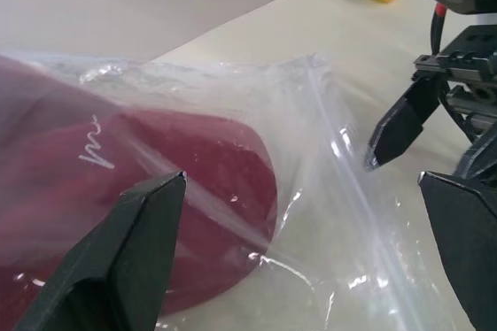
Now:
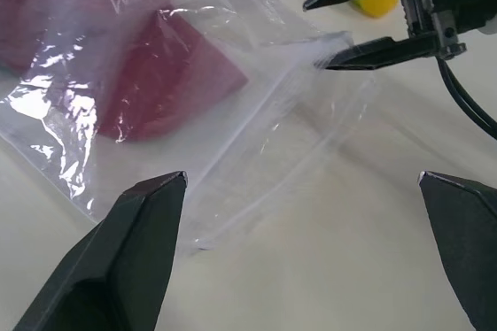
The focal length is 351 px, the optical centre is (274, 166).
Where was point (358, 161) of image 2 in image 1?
hidden
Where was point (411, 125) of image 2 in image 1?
[435, 115]
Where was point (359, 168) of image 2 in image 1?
[390, 167]
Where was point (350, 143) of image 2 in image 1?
hidden
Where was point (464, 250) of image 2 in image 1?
on the gripper
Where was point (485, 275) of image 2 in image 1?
on the gripper
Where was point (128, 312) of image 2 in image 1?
on the gripper
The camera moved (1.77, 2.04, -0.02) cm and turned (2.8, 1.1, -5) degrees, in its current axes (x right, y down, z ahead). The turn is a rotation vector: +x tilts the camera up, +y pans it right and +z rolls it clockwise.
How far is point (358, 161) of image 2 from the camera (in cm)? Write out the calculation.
Match in image 1: hidden, so can't triangulate
Depth by eye ≈ 28.0 cm
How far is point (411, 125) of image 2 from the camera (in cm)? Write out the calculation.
Match in image 1: (435, 115)
Lens distortion: small
Without the rotation = (435, 115) rotated by (-2.8, -1.1, 5) degrees = (429, 146)
Disparity in y = 146 − 125 = 21 px
Pixels from centre = 146 − 166 = -20 px
Depth = (focal length × move down − pixels from centre × move ahead) ÷ disparity = (351 × 2.04 − (-20) × (-0.02)) ÷ 21 = (716.04 − 0.4) ÷ 21 = 715.64 ÷ 21 = 34.1 cm
